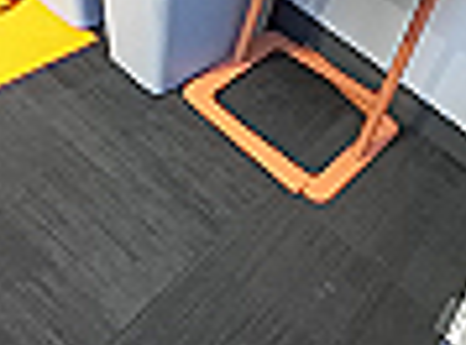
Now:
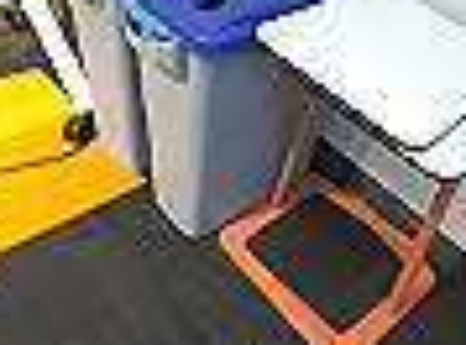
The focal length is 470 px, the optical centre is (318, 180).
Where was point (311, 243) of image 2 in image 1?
[277, 97]
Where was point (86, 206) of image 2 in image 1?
[33, 65]
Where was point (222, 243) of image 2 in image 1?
[188, 97]
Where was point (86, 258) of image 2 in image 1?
[46, 115]
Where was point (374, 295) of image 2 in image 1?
[341, 143]
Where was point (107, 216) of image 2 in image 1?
[59, 74]
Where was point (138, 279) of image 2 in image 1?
[107, 133]
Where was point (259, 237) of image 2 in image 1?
[227, 91]
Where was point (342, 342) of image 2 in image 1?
[316, 184]
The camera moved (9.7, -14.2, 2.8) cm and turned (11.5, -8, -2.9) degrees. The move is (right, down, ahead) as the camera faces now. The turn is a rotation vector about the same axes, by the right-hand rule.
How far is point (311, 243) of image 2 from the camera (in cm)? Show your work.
Match in image 1: (277, 97)
Lens distortion: small
With the camera's turn undone = (277, 97) rotated by (-11.5, 8, 2.9) degrees = (345, 192)
Parallax in y = 192 - 243 = -51 px
Pixels from centre = 192 - 180 = 12 px
Depth = (focal length * move down - pixels from centre * move ahead) / parallax = (470 * (-14.2) - 12 * 2.8) / (-51) = (-6674 - 33.6) / (-51) = -6707.6 / (-51) = 131.5 cm
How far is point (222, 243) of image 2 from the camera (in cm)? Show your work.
Match in image 1: (188, 97)
Lens distortion: small
With the camera's turn undone = (188, 97) rotated by (-11.5, 8, 2.9) degrees = (260, 189)
Parallax in y = 189 - 243 = -54 px
Pixels from centre = 189 - 180 = 9 px
Depth = (focal length * move down - pixels from centre * move ahead) / parallax = (470 * (-14.2) - 9 * 2.8) / (-54) = (-6674 - 25.2) / (-54) = -6699.2 / (-54) = 124.1 cm
